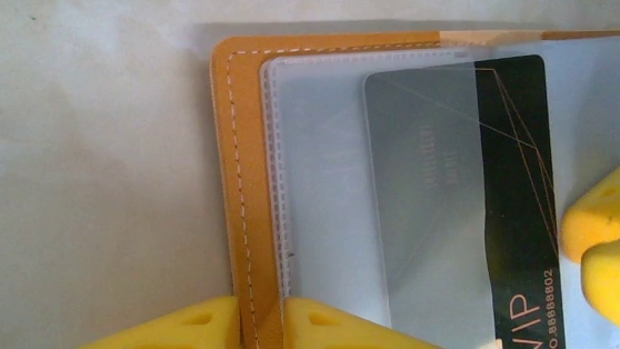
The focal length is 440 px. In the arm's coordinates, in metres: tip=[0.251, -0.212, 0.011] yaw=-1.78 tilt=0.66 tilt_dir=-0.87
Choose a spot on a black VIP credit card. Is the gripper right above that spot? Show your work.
Black VIP credit card: at (460, 139)
Where the gripper would land: (260, 318)
Offset right in the image ≈ 0.048 m
Offset up in the image ≈ 0.041 m
Image right, in the arm's axes = (cos(yaw), sin(yaw)) = (cos(-1.78), sin(-1.78)) = (-0.208, -0.978)
Image up, in the arm's axes = (-sin(yaw), cos(yaw)) = (0.978, -0.208)
Move = offset right · image right + offset up · image up = 0.048 · (-0.208, -0.978) + 0.041 · (0.978, -0.208) = (0.030, -0.055) m
Goal = tip + move = (0.251, -0.212) + (0.030, -0.055) = (0.281, -0.267) m
Distance to move = √(0.030² + (-0.055)²) = 0.063 m
Lined up (within 0.02 m)? 0.063 ≥ 0.02, so no
